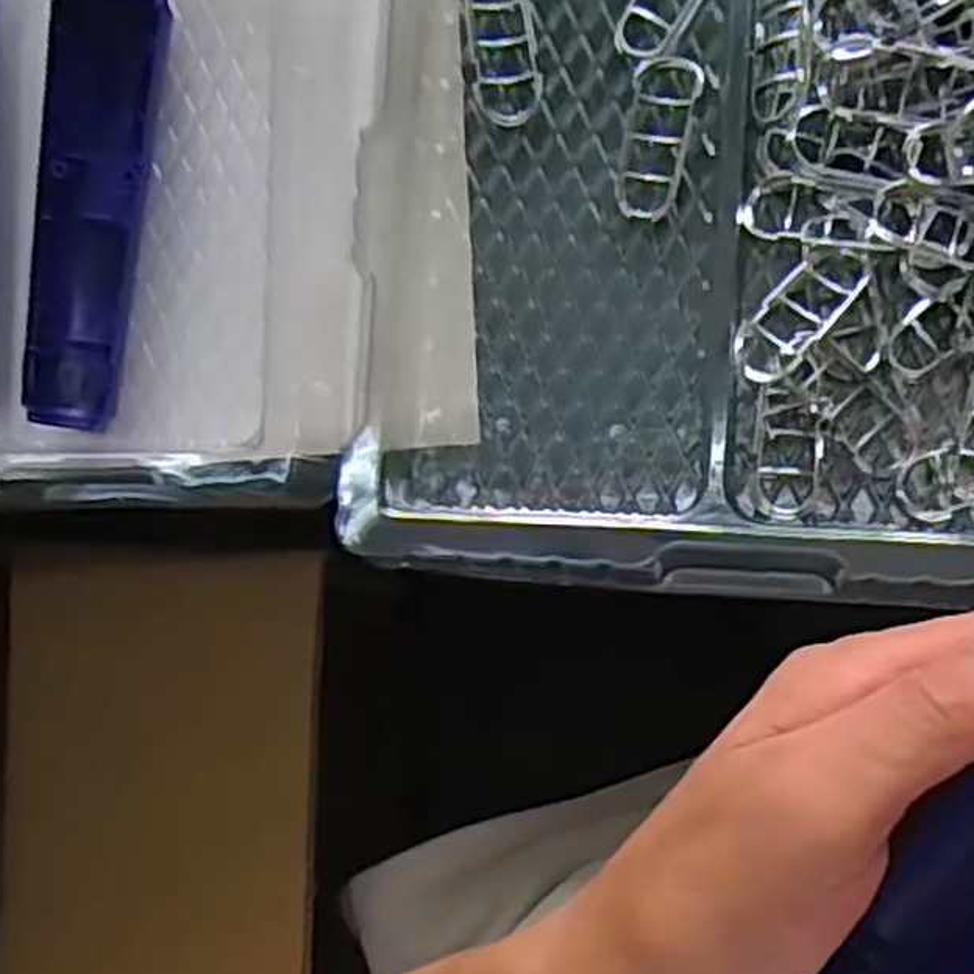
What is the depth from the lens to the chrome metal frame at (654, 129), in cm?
34.6
